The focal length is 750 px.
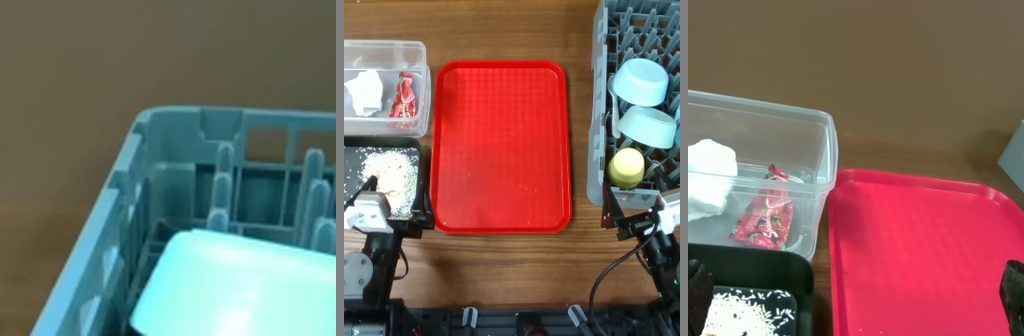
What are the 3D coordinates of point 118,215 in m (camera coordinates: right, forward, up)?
(-0.028, 0.422, -0.026)

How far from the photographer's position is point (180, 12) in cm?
58.2

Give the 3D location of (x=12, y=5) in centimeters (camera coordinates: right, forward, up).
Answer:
(-11.9, 58.0, 12.6)

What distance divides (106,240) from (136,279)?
10.0 cm

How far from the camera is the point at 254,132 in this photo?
0.573 meters

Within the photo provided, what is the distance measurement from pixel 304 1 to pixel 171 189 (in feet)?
0.523

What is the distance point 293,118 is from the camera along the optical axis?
0.552m

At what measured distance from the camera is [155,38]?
58.9 cm

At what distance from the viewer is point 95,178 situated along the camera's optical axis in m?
0.630

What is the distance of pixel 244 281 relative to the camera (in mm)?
326

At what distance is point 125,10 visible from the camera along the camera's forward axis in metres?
0.581

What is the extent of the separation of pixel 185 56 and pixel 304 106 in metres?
0.095

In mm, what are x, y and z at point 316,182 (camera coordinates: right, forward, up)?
(95, 556, -11)

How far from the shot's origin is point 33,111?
0.609 meters

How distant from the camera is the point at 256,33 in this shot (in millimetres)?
588
